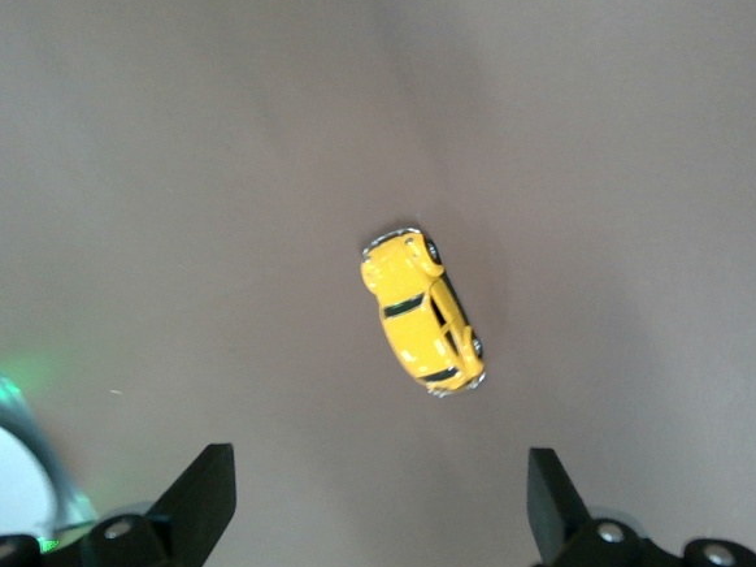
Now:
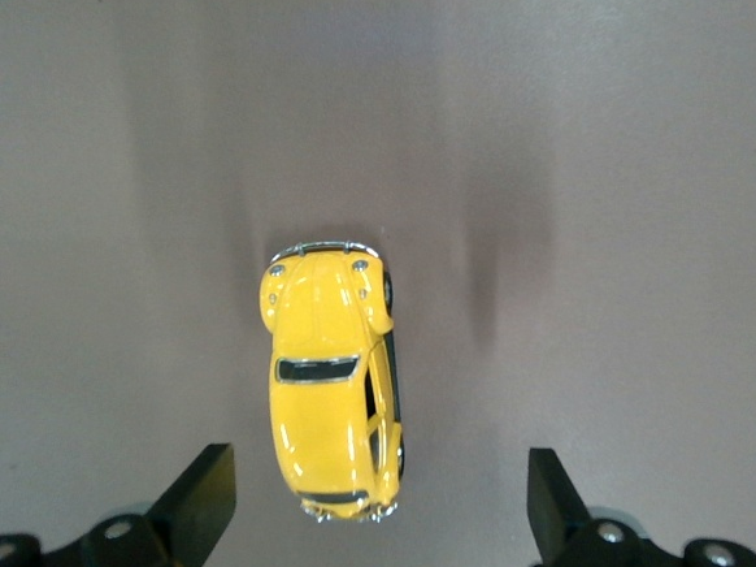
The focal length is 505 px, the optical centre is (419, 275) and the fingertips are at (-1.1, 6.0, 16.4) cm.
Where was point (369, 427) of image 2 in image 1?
[443, 330]
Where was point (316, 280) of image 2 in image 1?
[389, 257]
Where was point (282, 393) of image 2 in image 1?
[389, 324]
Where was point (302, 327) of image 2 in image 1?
[389, 286]
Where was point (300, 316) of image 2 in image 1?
[387, 280]
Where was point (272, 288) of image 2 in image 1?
[368, 270]
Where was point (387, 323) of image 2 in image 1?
[438, 268]
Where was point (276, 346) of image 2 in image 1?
[380, 301]
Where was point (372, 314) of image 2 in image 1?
[426, 266]
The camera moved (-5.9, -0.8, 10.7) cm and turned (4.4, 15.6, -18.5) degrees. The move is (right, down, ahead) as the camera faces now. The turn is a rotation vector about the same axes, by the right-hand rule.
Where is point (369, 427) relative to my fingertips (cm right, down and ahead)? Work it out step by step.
Same point in image 1: (443, 330)
Lens distortion: small
Without the rotation = (443, 330) rotated by (-4.4, -15.6, 18.5) degrees = (279, 354)
Shift in x = 279 − 369 = -90 px
Pixels from centre = 279 − 419 = -140 px
Depth = (focal length × move right − pixels from centre × move ahead) / shift = (505 × (-5.9) − (-140) × 10.7) / (-90) = (-2979.5 − (-1498)) / (-90) = -1481.5 / (-90) = 16.5 cm
Right of the camera = (x − centre x) × depth / focal length = (369 − 419) × 16.5 / 505 = -1.6 cm
Down from the camera = (y − centre y) × depth / focal length = (427 − 275) × 16.5 / 505 = 5.0 cm
From the fingertips = (right, down, depth) − fingertips = (-1.6, 5.0, 16.5) − (-1.1, 6.0, 16.4) = (-0.5, -1.0, 0.1) cm
If I closed now, would that point be between the fingertips? yes
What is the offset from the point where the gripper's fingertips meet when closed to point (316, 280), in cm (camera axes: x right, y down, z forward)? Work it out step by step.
Same point in image 1: (389, 257)
Lens distortion: small
Without the rotation = (389, 257) rotated by (-4.4, -15.6, 18.5) degrees = (249, 263)
Shift in x = 249 − 316 = -67 px
Pixels from centre = 249 − 419 = -170 px
Depth = (focal length × move right − pixels from centre × move ahead) / shift = (505 × (-5.9) − (-170) × 10.7) / (-67) = (-2979.5 − (-1819)) / (-67) = -1160.5 / (-67) = 17.3 cm
Right of the camera = (x − centre x) × depth / focal length = (316 − 419) × 17.3 / 505 = -3.5 cm
Down from the camera = (y − centre y) × depth / focal length = (280 − 275) × 17.3 / 505 = 0.2 cm
From the fingertips = (right, down, depth) − fingertips = (-3.5, 0.2, 17.3) − (-1.1, 6.0, 16.4) = (-2.4, -5.8, 0.9) cm
If I closed now, would that point be between the fingertips? no
